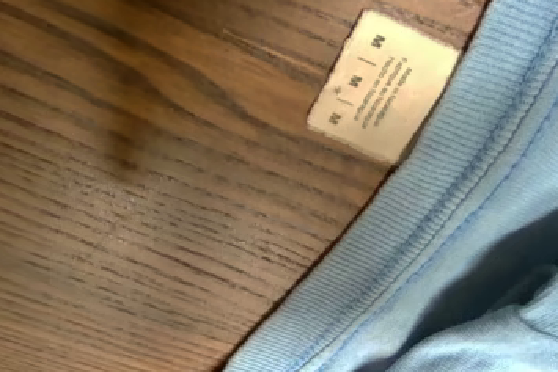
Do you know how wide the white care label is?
Around 2.3 centimetres, I'd say.

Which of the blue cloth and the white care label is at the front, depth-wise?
The white care label, it seems.

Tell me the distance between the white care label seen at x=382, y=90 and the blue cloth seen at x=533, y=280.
It's about 6.7 centimetres.

